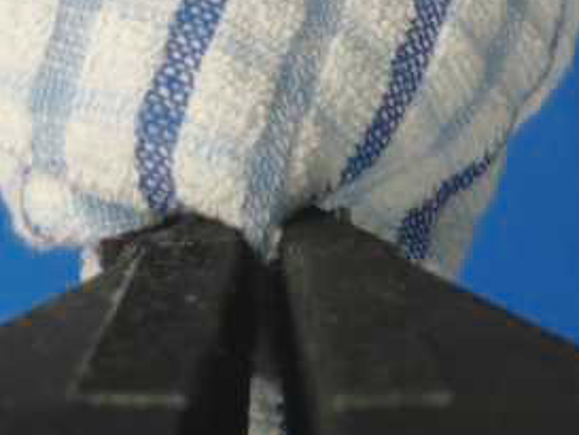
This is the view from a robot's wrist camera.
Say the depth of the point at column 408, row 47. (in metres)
0.14
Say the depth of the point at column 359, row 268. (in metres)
0.12
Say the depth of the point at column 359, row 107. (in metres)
0.14
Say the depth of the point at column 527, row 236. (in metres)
0.49
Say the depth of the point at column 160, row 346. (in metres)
0.10
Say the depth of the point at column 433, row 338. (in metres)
0.10
